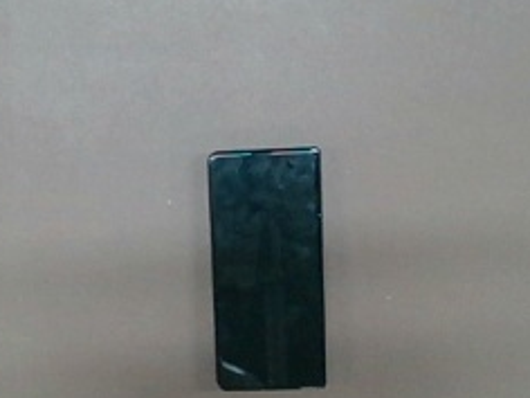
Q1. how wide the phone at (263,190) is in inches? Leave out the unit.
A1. 2.8

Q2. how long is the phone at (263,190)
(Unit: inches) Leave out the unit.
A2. 6.2

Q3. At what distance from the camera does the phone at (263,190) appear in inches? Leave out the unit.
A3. 22.0

